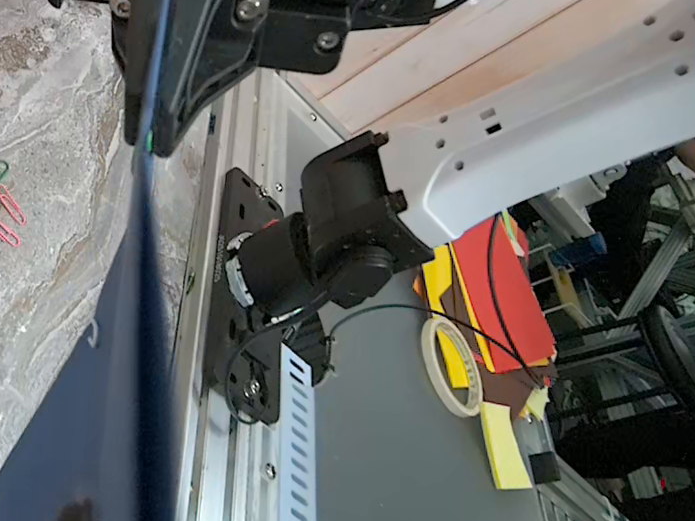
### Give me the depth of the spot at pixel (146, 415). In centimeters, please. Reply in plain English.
The estimated depth of the spot at pixel (146, 415) from the camera is 8.3cm.

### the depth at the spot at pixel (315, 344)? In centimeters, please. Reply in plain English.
From the viewpoint of this photo, the spot at pixel (315, 344) is 58.9cm away.

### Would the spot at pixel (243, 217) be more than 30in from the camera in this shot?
No.

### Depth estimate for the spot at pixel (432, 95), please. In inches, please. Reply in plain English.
From the viewpoint of this photo, the spot at pixel (432, 95) is 31.0in away.

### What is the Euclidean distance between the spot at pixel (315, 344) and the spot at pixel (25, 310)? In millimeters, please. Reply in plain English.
Going straight from the spot at pixel (315, 344) to the spot at pixel (25, 310) covers 282mm.

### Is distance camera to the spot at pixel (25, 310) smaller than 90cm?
Yes.

